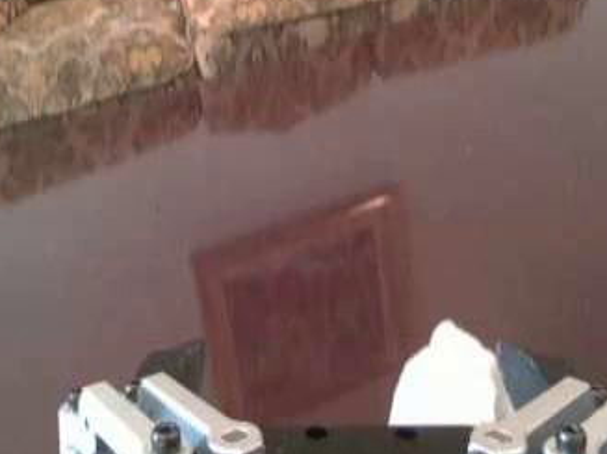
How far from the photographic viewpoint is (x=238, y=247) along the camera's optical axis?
0.400 m

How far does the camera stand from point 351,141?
491mm

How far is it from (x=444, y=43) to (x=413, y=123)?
17.2 cm

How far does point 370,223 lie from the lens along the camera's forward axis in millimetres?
393

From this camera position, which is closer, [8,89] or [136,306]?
[136,306]

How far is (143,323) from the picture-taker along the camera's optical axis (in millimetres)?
355

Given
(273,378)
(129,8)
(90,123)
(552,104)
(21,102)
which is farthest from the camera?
(129,8)

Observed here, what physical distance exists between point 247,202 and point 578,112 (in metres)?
0.263

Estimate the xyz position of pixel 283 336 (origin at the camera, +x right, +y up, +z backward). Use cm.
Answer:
(-1.1, -4.3, -32.6)

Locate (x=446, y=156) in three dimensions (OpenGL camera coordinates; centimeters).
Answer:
(10.6, 4.0, -44.3)

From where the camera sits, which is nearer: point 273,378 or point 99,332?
point 273,378

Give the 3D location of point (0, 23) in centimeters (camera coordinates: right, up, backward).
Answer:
(-62.5, 31.7, -123.4)

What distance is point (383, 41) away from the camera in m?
0.665

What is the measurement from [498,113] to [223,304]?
263 mm

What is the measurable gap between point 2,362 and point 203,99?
0.313 meters

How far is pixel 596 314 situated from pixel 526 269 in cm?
4.3

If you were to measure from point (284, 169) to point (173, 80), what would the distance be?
0.600 m

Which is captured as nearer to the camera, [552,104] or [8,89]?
[552,104]

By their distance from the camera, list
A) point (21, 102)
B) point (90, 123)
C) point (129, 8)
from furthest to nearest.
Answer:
point (129, 8), point (21, 102), point (90, 123)

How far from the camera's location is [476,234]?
0.364m

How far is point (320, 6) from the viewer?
1048mm

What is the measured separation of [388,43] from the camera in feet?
2.175

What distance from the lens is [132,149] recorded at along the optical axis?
0.554 m
